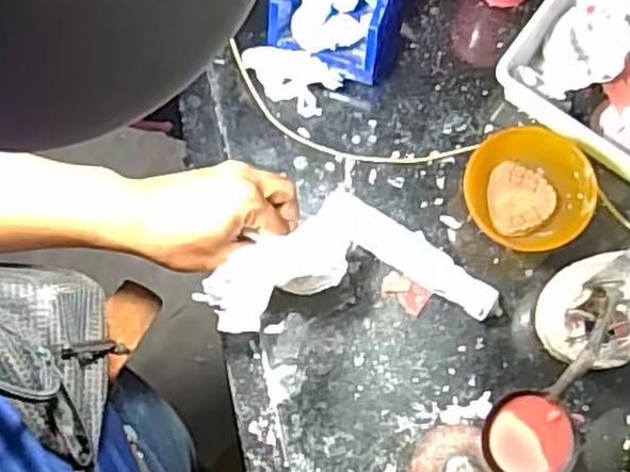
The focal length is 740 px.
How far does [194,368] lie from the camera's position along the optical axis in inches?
53.39

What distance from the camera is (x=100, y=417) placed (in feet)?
1.48

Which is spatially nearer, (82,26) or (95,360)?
(82,26)

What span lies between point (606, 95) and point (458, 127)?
13.9cm

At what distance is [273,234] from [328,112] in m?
0.22

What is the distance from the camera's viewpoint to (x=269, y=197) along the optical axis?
1.830ft

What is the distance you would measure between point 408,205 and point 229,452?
0.79 metres

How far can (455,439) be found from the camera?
0.58 metres

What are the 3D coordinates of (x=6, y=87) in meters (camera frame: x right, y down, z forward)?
(-0.113, -0.055, 0.285)

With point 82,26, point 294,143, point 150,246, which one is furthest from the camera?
point 294,143

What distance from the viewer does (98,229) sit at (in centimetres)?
50.2

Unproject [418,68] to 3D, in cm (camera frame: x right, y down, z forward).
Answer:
(9.9, -16.0, 70.1)

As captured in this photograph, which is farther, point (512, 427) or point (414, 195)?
point (414, 195)

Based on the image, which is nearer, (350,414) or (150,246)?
(150,246)

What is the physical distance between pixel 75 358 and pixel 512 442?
307 mm

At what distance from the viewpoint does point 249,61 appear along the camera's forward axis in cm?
67.8

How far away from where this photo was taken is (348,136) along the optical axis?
691 mm

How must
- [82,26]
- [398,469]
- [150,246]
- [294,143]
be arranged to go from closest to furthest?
[82,26] → [150,246] → [398,469] → [294,143]

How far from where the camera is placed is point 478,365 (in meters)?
0.64

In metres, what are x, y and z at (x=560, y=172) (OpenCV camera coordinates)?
(0.214, -0.056, 0.630)

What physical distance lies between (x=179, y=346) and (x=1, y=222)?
91.2 centimetres

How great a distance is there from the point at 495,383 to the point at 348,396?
129mm

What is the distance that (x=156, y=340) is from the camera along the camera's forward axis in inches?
53.42
